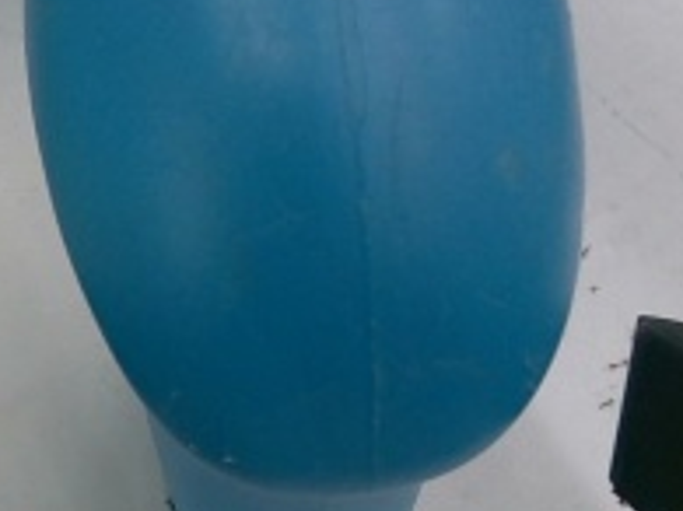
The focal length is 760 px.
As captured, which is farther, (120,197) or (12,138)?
(12,138)

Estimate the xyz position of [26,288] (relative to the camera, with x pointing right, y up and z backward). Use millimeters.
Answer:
(-100, -10, -230)

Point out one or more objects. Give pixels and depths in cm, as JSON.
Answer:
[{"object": "bottle", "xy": [316, 239], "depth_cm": 5.9}]

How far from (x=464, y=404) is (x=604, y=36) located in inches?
11.00

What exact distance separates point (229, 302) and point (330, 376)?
10 mm

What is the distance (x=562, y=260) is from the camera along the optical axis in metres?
0.070

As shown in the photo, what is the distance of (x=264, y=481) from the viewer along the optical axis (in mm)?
67

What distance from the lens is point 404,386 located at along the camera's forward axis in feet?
0.208

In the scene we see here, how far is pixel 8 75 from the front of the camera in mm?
277

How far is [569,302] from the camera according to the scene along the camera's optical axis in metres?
0.074

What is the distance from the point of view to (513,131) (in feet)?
0.210

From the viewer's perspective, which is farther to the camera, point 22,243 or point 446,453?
point 22,243

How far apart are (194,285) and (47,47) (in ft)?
0.084

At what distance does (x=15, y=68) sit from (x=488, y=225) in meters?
0.263

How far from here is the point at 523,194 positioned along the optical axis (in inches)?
2.55

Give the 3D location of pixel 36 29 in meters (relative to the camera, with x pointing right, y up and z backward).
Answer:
(-0.028, 0.021, -0.067)

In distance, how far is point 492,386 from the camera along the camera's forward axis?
0.220 feet

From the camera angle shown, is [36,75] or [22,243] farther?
[22,243]
